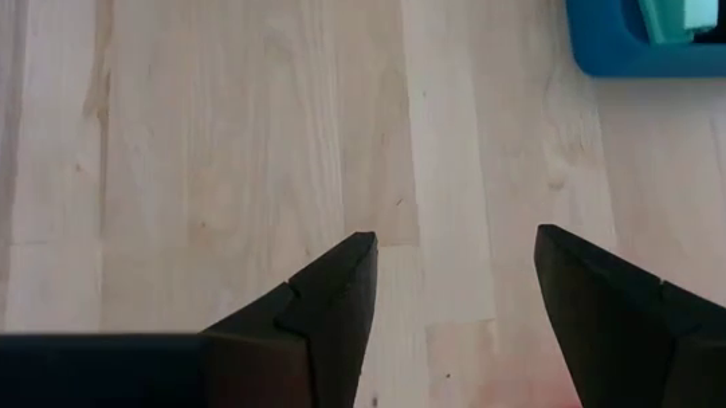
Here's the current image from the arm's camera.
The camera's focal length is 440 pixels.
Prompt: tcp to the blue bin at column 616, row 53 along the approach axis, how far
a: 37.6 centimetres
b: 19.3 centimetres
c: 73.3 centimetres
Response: b

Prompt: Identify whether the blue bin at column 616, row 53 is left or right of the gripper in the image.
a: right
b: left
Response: a

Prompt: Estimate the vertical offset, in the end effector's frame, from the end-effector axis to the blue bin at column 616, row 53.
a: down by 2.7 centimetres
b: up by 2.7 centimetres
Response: b

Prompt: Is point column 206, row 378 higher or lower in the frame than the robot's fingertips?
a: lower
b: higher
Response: a

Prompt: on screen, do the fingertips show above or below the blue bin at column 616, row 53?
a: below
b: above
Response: a

